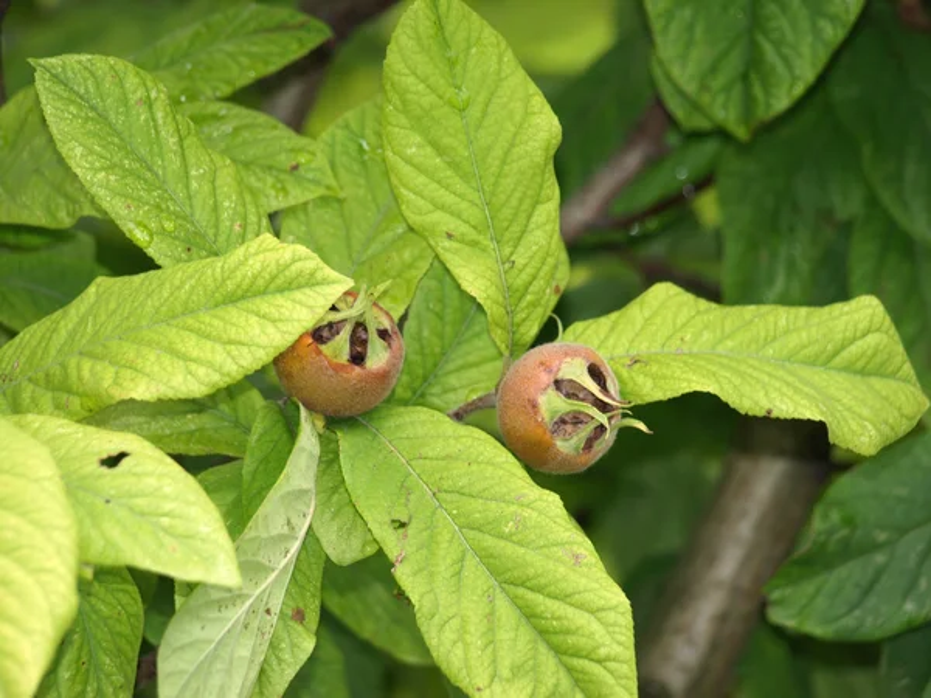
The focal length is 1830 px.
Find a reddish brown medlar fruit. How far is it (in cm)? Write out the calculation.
Location: (560, 408)
Edge pixels: (537, 348), (584, 469)
Span in pixels = √((584 − 537)² + (469 − 348)²) = 130 px
True span ≈ 3.4 cm
Distance from the camera = focal length × true span / span in pixels = 1830 × 3.4 / 130 = 47.9 cm
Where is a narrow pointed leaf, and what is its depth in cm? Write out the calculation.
Location: (146, 158)
Edge pixels: (44, 59), (230, 248)
Span in pixels = √((230 − 44)² + (248 − 59)²) = 265 px
True span ≈ 7.1 cm
Distance from the camera = focal length × true span / span in pixels = 1830 × 7.1 / 265 = 49.0 cm
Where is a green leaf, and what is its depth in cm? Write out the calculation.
Location: (767, 362)
Edge pixels: (571, 328), (919, 390)
Span in pixels = √((919 − 571)² + (390 − 328)²) = 353 px
True span ≈ 9.9 cm
Distance from the camera = focal length × true span / span in pixels = 1830 × 9.9 / 353 = 51.3 cm
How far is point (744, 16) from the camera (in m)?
0.641
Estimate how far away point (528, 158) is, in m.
0.511
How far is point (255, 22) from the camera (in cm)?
61.0
